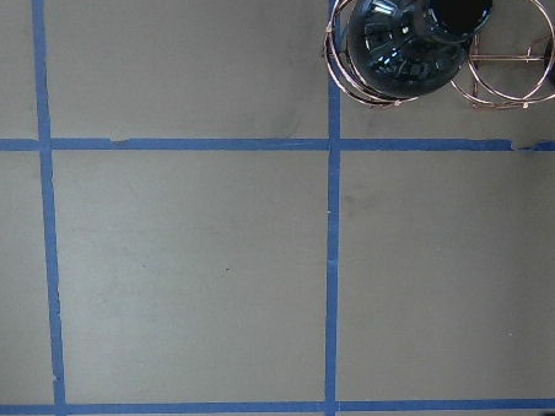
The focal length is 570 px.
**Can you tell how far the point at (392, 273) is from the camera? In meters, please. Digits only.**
0.499

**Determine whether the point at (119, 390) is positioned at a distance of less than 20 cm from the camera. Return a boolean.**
False

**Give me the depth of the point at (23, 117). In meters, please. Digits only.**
0.494

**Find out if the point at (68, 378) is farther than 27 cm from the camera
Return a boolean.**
True

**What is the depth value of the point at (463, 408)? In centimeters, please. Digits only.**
51.3

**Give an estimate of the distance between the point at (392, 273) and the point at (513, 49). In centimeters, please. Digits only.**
21.8

